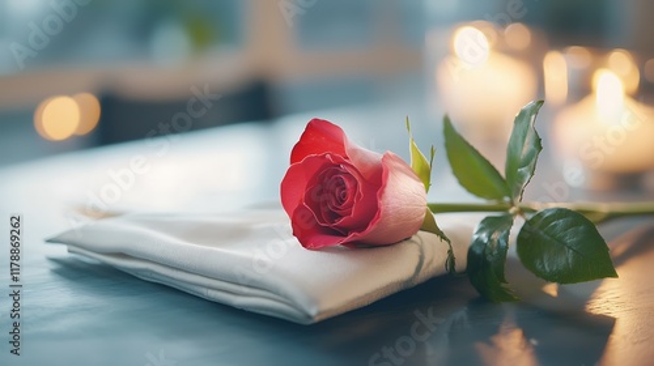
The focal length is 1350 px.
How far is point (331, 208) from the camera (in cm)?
58.4
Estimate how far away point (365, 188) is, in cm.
57.7
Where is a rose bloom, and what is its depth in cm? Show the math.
Pixel: (349, 192)
Endpoints: (288, 169), (421, 220)
Size in the image = √((421 − 288)² + (220 − 169)²) = 142 px
Actual size ≈ 6.2 cm
Depth = focal length × actual size / size in the image = 1350 × 6.2 / 142 = 58.9 cm
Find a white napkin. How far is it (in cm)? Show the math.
Pixel: (264, 260)
Endpoints: (49, 241), (461, 268)
Size in the image = √((461 − 49)² + (268 − 241)²) = 413 px
Actual size ≈ 18.3 cm
Depth = focal length × actual size / size in the image = 1350 × 18.3 / 413 = 59.8 cm
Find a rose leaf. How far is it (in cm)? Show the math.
Pixel: (522, 149)
Endpoints: (514, 199), (531, 102)
Size in the image = √((531 − 514)² + (199 − 102)²) = 98 px
Actual size ≈ 4.4 cm
Depth = focal length × actual size / size in the image = 1350 × 4.4 / 98 = 60.6 cm
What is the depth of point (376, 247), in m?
0.60
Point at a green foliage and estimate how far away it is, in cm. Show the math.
Pixel: (540, 232)
Endpoints: (446, 116), (567, 281)
Size in the image = √((567 − 446)² + (281 − 116)²) = 205 px
Actual size ≈ 8.9 cm
Depth = focal length × actual size / size in the image = 1350 × 8.9 / 205 = 58.6 cm
